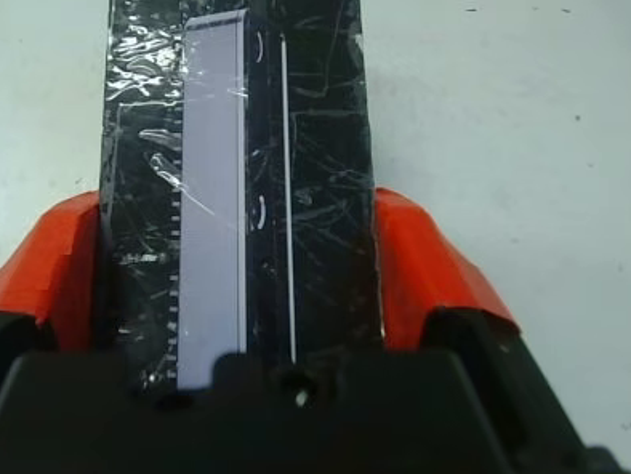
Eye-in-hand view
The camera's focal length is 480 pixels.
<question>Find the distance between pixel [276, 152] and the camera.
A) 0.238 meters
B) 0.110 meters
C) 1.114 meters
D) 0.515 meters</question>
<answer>B)</answer>
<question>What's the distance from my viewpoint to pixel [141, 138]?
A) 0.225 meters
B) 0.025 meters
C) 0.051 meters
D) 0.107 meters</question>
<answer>D)</answer>
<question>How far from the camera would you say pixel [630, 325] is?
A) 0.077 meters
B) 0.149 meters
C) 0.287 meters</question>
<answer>B)</answer>
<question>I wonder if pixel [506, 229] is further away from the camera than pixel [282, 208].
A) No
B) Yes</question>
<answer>B)</answer>
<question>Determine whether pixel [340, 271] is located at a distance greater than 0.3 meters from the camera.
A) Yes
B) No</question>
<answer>B)</answer>
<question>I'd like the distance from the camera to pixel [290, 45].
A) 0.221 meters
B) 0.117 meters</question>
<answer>B)</answer>
